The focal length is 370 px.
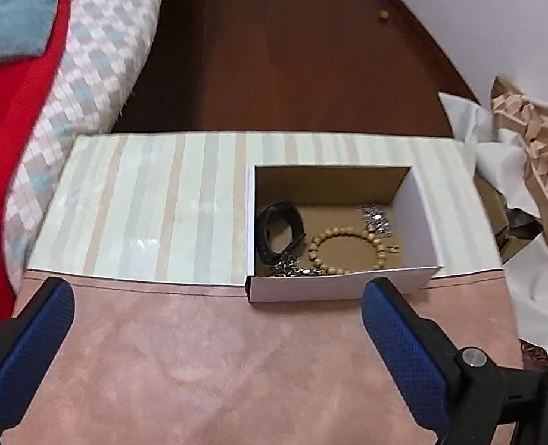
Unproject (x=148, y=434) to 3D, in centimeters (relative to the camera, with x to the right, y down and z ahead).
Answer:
(-10.6, 20.2, 28.5)

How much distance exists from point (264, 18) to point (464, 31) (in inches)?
34.67

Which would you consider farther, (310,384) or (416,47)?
(416,47)

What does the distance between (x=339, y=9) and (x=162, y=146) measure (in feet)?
5.010

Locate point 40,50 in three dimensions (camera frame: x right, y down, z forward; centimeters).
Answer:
(-39.5, -29.1, 48.0)

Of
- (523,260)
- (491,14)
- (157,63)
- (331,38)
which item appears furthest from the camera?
(331,38)

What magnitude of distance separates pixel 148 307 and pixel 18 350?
0.959 feet

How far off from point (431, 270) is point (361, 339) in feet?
0.317

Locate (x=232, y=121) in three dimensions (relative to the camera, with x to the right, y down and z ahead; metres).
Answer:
(-0.128, -0.316, 1.104)

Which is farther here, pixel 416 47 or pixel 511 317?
pixel 416 47

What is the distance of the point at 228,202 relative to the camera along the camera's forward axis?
0.422 m

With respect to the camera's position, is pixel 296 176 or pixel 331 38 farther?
pixel 331 38

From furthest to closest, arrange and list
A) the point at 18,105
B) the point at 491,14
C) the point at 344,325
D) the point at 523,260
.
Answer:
the point at 491,14 → the point at 523,260 → the point at 18,105 → the point at 344,325

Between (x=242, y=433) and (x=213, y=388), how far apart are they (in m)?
0.052

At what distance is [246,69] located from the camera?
1250 mm

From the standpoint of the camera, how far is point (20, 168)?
37.3cm

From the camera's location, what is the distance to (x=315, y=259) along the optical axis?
1.273ft

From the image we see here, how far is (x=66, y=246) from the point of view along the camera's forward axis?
1.220 feet

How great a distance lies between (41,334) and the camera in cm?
8.3

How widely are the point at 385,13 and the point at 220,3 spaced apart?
0.826m

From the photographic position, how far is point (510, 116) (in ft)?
2.680

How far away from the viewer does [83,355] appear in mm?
315

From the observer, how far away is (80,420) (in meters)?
0.279
